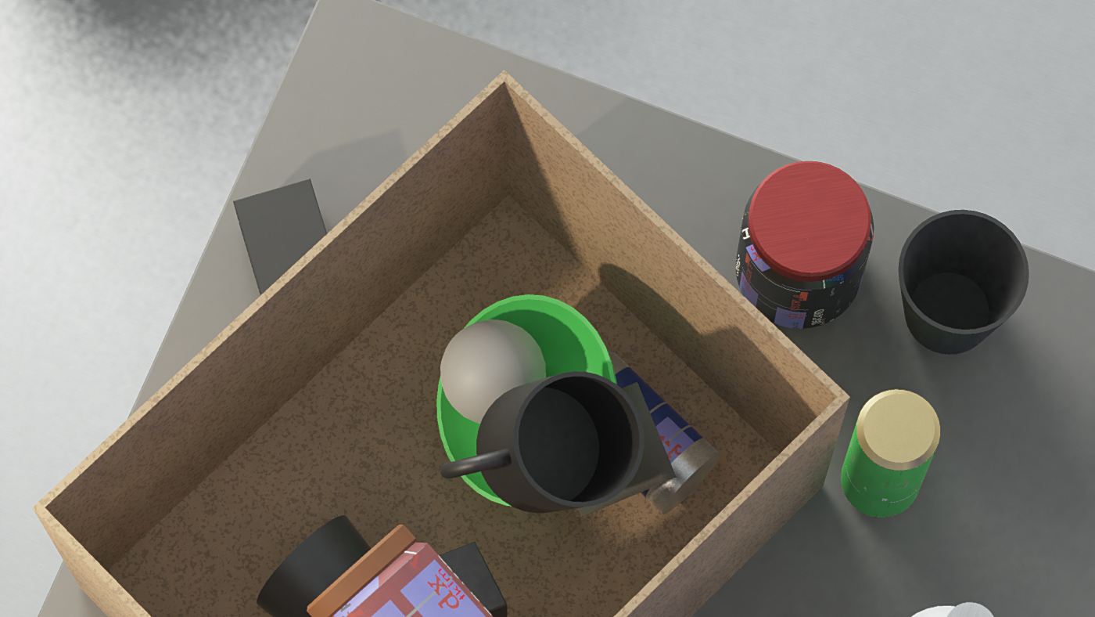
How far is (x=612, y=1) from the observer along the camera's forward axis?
3408 millimetres

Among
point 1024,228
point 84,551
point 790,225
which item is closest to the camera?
point 84,551

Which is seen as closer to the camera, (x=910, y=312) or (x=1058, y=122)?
(x=910, y=312)

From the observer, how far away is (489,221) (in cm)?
236.5

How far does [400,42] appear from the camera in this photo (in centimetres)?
240.7

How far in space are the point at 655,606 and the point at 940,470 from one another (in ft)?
0.939

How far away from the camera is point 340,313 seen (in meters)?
2.268

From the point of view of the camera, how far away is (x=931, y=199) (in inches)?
131.74

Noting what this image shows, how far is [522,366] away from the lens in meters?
2.221

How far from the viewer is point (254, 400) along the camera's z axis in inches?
89.12

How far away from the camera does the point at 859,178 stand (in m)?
3.353

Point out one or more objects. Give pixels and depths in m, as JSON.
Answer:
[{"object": "can", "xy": [889, 452], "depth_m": 2.181}, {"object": "mug", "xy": [557, 444], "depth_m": 2.194}]

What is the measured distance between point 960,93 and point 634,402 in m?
1.197

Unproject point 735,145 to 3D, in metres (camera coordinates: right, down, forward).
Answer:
(0.130, -0.113, 2.385)

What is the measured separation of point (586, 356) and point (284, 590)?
248mm

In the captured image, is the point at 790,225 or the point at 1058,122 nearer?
the point at 790,225

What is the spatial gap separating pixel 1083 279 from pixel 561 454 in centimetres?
40.7

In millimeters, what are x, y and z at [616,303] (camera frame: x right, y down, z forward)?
(47, -3, 2348)
